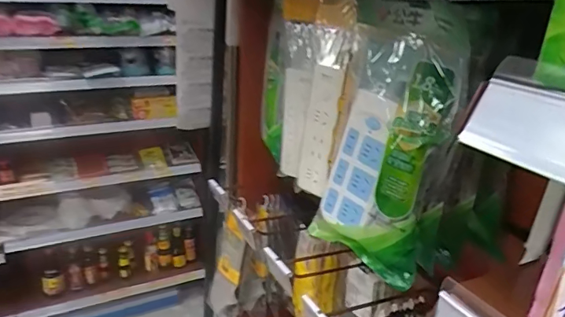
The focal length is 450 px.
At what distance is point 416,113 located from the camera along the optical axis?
48.9 centimetres

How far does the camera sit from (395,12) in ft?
1.67

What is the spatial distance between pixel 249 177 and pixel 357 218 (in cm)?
46.7

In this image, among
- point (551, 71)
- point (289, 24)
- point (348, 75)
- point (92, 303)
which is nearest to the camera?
point (551, 71)

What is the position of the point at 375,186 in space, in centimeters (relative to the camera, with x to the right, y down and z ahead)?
(11.1, 3.4, 53.4)

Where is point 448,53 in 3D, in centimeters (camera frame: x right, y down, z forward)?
(16.9, -10.7, 45.8)

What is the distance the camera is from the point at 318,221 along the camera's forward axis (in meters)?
0.62

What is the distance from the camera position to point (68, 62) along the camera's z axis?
2.22 m

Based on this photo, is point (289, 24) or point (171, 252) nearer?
point (289, 24)

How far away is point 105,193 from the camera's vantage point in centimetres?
247.7

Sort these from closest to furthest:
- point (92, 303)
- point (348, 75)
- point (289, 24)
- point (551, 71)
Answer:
point (551, 71) < point (348, 75) < point (289, 24) < point (92, 303)

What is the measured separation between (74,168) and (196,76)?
1.69 m

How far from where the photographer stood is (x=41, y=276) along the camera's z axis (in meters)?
2.43

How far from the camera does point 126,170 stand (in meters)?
2.52

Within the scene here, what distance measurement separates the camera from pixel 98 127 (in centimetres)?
232.0

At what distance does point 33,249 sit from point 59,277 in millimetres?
204

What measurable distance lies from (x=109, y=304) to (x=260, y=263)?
6.482ft

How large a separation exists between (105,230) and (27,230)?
38.8cm

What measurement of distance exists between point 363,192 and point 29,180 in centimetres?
207.5

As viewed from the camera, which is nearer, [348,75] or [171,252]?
[348,75]

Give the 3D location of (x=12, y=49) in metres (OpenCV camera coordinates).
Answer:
(-1.260, -0.507, 2.101)

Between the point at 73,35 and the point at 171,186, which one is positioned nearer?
the point at 73,35

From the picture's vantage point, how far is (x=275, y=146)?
33.32 inches
